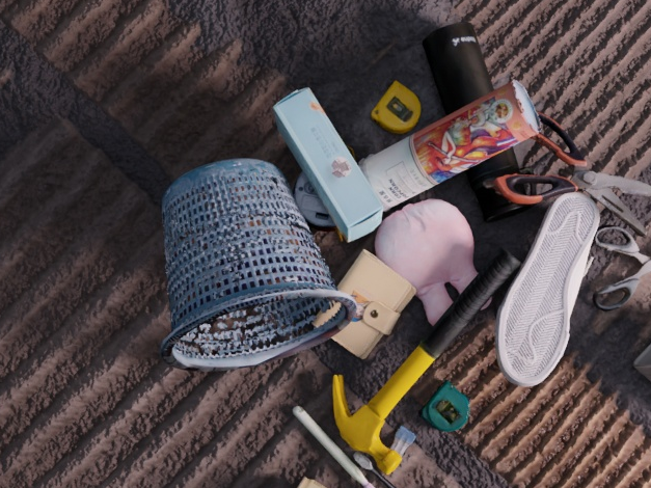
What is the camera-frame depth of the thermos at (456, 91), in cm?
119.6
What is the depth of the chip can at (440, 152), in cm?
113.4
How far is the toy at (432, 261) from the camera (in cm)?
117.4
